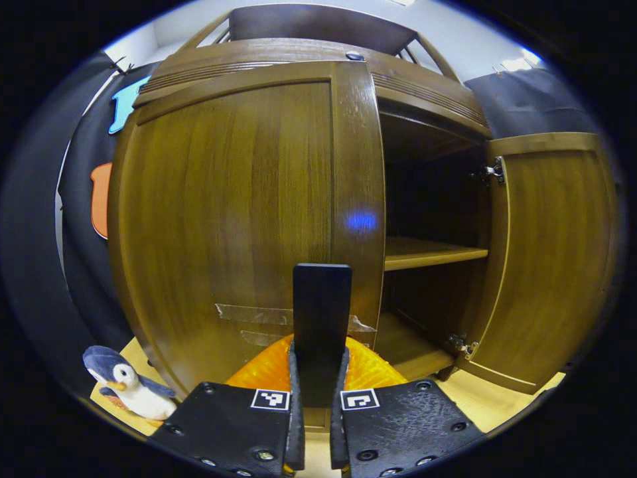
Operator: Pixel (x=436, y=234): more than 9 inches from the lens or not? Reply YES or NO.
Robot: YES
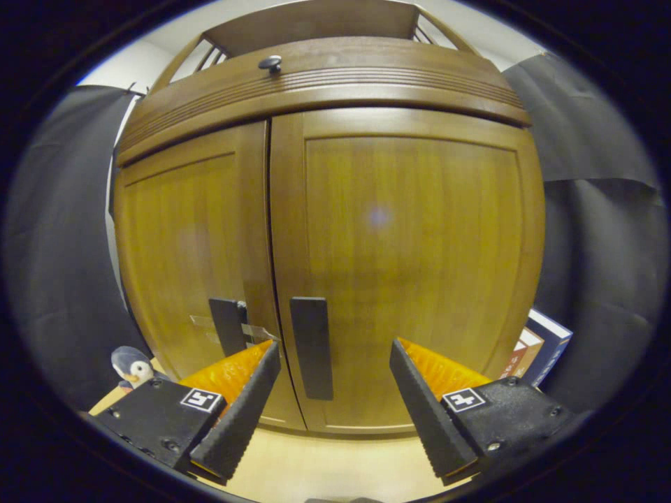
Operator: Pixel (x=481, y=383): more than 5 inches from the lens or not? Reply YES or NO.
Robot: NO
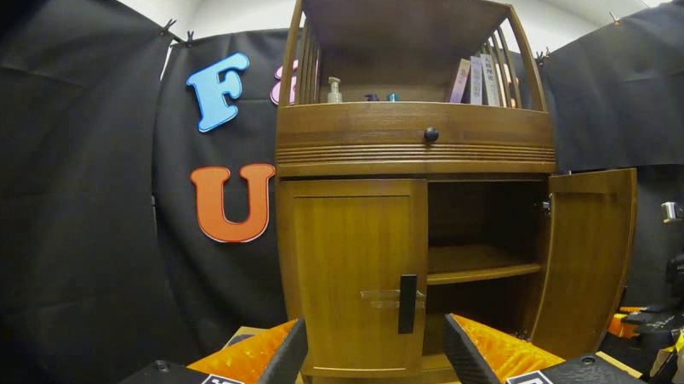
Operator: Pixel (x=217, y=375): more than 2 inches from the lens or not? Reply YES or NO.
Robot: YES
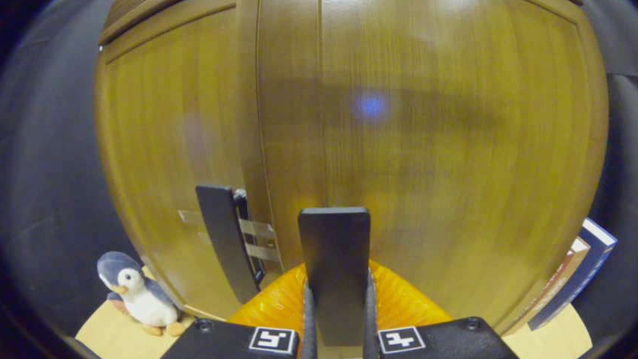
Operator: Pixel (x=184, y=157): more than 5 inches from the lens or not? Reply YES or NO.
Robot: YES
